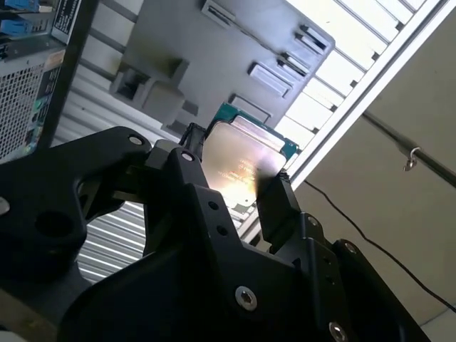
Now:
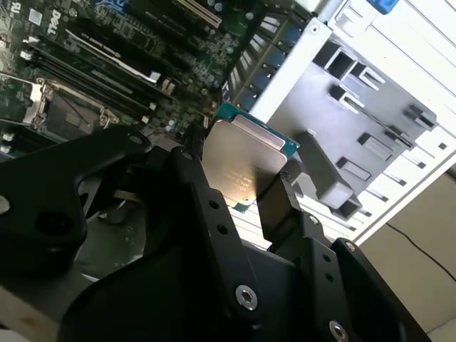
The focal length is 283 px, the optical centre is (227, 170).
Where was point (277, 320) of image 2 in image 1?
on the gripper
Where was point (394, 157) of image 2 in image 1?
[293, 93]
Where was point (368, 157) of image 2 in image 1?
[263, 94]
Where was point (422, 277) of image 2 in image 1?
[405, 271]
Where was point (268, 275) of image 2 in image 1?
on the gripper
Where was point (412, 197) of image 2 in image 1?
[328, 149]
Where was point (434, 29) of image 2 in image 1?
out of view
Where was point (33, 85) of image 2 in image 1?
out of view
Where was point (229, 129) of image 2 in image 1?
moved
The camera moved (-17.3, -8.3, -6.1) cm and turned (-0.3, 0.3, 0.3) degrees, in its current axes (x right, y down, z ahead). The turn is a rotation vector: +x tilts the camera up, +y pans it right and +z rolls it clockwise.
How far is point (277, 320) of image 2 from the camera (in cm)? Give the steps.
In image 1: it moves with the camera, so can't triangulate
Depth by eye ~ 6.8 cm
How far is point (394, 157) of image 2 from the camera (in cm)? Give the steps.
In image 1: (293, 93)
Lens distortion: small
With the camera's turn undone = (293, 93) rotated by (0.3, -0.3, -0.3) degrees = (291, 91)
Parallax in x = 291 - 394 = -103 px
Pixels from centre = 291 - 227 = 64 px
Depth = (focal length * move right - pixels from centre * move ahead) / parallax = (283 * (-17.3) - 64 * (-6.1)) / (-103) = (-4895.9 - (-390.4)) / (-103) = -4505.5 / (-103) = 43.7 cm
